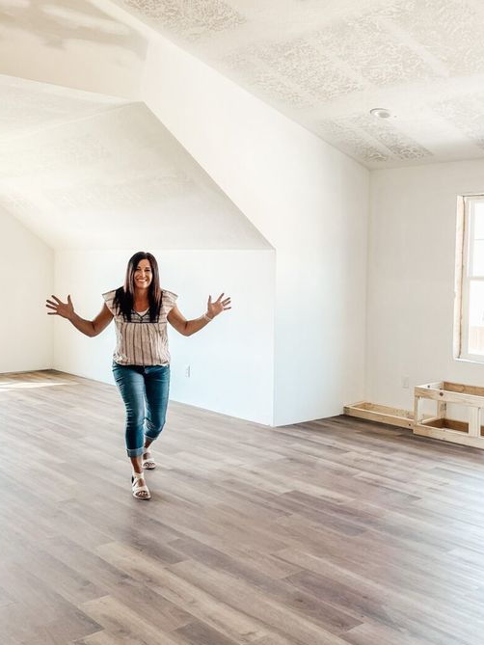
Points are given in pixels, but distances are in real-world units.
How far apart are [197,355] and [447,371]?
7.84 feet

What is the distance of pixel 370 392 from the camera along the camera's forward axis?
279 inches

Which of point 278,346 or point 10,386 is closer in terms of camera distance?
point 278,346

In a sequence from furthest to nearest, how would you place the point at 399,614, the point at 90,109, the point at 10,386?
1. the point at 10,386
2. the point at 90,109
3. the point at 399,614

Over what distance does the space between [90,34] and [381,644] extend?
4045 mm

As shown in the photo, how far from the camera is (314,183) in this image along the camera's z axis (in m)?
6.35

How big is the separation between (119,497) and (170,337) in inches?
122

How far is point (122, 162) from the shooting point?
5.96 meters

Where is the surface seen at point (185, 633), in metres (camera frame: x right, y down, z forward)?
(-0.22, 1.23, 2.80)

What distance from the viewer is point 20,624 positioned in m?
2.83

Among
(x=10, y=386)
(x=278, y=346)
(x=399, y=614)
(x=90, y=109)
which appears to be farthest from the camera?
(x=10, y=386)

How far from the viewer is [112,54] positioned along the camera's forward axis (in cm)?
477

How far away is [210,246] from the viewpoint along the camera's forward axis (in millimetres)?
6679

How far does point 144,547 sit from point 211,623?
0.82 m

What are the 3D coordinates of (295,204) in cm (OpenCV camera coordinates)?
(47, -104, 620)

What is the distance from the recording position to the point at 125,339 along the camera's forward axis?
426 centimetres

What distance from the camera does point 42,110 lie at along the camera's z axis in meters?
5.28

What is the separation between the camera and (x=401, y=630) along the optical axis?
114 inches

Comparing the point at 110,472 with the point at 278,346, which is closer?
the point at 110,472

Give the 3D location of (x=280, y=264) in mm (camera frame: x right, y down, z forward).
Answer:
(330, -506, 6121)

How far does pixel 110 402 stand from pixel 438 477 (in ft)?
11.7

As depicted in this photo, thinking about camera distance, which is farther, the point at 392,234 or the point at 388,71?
the point at 392,234

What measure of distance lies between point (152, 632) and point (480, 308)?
4497 mm
